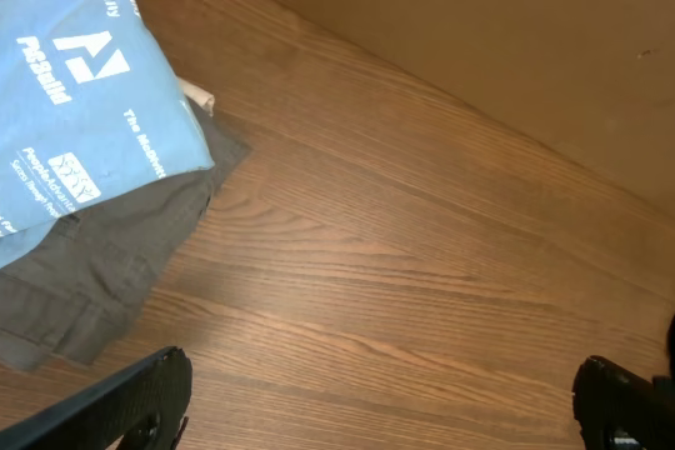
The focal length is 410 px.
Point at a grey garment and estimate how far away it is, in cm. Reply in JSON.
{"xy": [65, 295], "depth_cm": 33.0}
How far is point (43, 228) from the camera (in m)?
0.33
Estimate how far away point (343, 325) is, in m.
0.50
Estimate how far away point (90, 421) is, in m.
0.06
